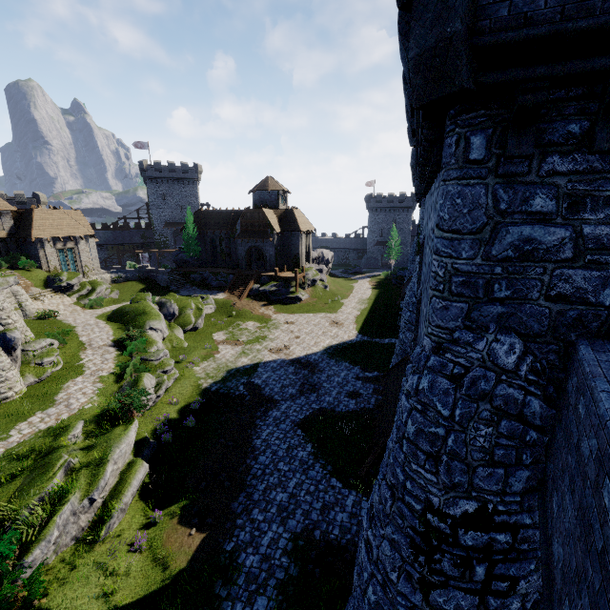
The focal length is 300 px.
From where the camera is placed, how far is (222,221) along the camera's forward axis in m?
50.0

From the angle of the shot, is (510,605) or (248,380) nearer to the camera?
(510,605)

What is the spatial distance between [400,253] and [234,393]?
199 feet

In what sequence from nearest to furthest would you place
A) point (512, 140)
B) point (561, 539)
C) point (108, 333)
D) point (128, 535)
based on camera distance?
1. point (561, 539)
2. point (512, 140)
3. point (128, 535)
4. point (108, 333)

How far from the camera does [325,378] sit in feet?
78.5

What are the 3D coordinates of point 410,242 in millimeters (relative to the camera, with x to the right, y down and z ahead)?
(25532, -15134, 73938)

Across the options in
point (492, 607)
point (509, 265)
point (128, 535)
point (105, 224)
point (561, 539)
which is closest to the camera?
point (561, 539)

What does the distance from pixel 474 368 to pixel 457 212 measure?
2.58 meters

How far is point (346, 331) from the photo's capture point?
3316cm

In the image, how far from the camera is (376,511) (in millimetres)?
7109

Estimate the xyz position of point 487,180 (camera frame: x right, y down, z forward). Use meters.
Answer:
(2.76, -1.88, 4.61)

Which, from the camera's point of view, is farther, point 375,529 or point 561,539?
point 375,529

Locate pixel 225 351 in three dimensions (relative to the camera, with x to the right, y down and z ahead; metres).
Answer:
(-7.36, 4.27, 28.20)

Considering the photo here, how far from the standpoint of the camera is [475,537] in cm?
533

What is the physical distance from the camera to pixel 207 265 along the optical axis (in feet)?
171

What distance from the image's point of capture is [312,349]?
2870 centimetres

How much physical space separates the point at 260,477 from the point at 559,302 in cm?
1461

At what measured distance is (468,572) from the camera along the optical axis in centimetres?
550

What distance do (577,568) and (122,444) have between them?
51.0 feet

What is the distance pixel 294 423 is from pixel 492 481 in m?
14.9

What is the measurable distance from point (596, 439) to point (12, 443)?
796 inches

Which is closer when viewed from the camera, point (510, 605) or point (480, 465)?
point (480, 465)

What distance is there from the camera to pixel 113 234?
6191 centimetres
